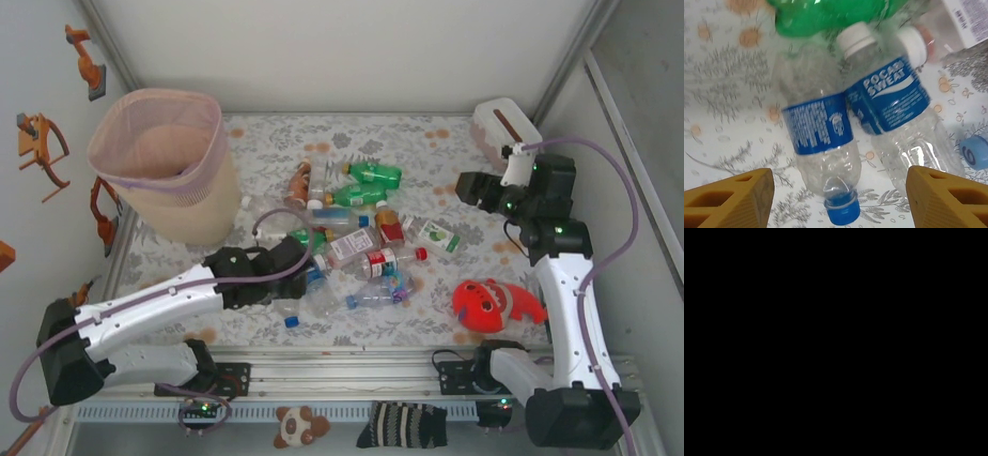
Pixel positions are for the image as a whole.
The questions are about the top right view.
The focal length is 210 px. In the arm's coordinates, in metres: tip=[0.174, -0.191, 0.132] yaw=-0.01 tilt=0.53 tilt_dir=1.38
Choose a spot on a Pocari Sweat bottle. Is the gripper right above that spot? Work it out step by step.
Pocari Sweat bottle: pixel (894, 104)
Where the gripper would land: (831, 151)
Error right in the image: about 0.049 m
Error up in the image: about 0.034 m
Image right, in the arm's axes = (cos(yaw), sin(yaw)) = (cos(-0.01), sin(-0.01)) = (1.000, -0.010)
Image up, in the arm's axes = (-sin(yaw), cos(yaw)) = (0.010, 1.000)
Move = error right * image right + error up * image up = 0.049 * (1.000, -0.010) + 0.034 * (0.010, 1.000) = (0.049, 0.034) m
New position = tip + move = (0.174, -0.191) + (0.049, 0.034) = (0.223, -0.157) m
Distance to move = sqrt(0.049^2 + 0.034^2) = 0.060 m
Lined up (within 0.02 m)? 0.060 >= 0.02, so no
